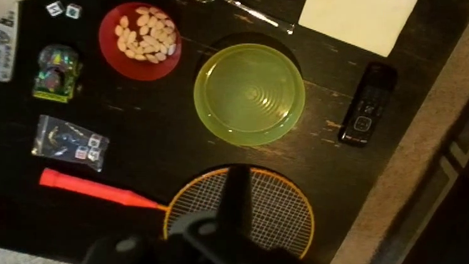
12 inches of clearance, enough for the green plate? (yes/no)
Yes

